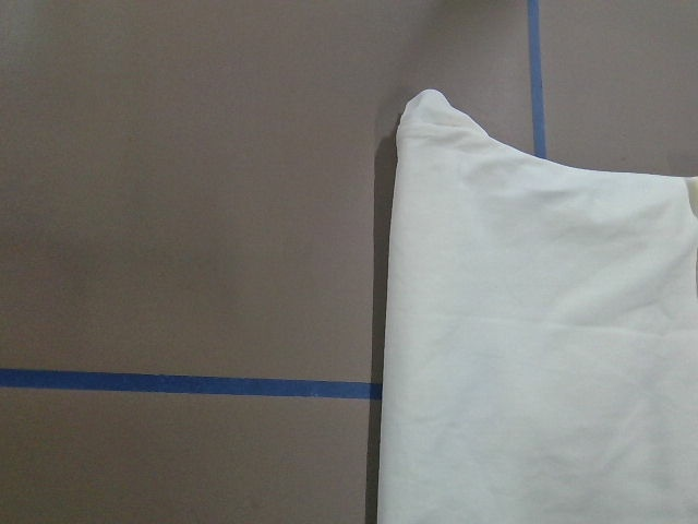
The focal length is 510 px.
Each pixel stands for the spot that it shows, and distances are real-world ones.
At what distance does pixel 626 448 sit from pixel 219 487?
0.265 metres

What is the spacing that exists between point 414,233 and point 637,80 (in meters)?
0.247

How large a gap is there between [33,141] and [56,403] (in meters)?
0.159

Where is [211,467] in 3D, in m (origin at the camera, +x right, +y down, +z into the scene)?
(-0.080, 0.117, 0.292)

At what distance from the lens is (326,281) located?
0.330 metres

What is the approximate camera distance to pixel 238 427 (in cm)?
30.0

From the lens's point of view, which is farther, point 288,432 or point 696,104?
point 696,104

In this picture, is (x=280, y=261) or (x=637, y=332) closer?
(x=280, y=261)

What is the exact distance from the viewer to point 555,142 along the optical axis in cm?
39.2

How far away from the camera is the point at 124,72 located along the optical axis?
33.3 cm

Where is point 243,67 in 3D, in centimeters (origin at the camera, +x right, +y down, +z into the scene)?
(-7.3, -13.7, 35.1)

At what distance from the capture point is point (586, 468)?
0.331 meters

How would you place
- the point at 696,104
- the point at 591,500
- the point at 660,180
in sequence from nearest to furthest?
the point at 591,500
the point at 660,180
the point at 696,104

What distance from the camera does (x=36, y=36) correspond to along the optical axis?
0.326 metres

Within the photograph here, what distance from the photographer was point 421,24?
15.32 inches

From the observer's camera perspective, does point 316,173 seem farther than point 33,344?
Yes

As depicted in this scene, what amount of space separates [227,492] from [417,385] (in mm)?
129

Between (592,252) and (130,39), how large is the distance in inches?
14.01

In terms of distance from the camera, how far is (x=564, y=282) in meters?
0.361

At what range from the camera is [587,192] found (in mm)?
385

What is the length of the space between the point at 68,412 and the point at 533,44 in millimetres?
419

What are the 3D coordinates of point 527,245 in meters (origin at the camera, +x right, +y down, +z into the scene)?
(0.128, -0.014, 0.365)

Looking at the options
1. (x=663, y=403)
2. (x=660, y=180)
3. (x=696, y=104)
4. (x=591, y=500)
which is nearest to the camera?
(x=591, y=500)
